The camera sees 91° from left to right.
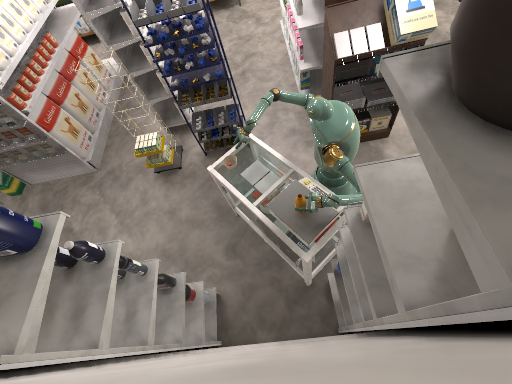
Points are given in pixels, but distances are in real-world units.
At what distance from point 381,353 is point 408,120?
34.9 centimetres

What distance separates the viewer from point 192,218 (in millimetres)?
2867

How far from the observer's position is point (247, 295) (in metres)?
2.352

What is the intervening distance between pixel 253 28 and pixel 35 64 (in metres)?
3.322

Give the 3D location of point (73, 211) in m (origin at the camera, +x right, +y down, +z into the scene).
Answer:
(-2.345, 0.251, 3.254)

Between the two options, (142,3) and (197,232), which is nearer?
(142,3)

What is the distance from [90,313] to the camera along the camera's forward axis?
3.306 feet

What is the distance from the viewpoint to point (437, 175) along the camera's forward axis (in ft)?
1.208

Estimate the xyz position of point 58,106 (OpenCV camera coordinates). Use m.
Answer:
(-2.425, -1.050, 3.109)

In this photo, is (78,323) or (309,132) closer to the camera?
(78,323)

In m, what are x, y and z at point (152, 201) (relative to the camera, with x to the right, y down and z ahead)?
(-1.263, 0.116, 3.091)

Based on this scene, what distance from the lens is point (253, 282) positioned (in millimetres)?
2399

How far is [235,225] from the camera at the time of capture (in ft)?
8.932

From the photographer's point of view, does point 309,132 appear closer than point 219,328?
No

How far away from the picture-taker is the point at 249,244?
2589mm

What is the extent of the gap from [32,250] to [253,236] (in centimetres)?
194.8

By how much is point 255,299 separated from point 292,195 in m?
1.221

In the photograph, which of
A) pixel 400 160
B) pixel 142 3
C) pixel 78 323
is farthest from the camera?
pixel 142 3

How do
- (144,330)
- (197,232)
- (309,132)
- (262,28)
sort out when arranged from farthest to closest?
(262,28) > (309,132) > (197,232) > (144,330)

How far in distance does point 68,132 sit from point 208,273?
2.486m

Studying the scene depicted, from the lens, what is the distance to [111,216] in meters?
3.099

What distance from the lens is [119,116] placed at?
4.036 meters

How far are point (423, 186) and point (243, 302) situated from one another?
2006mm
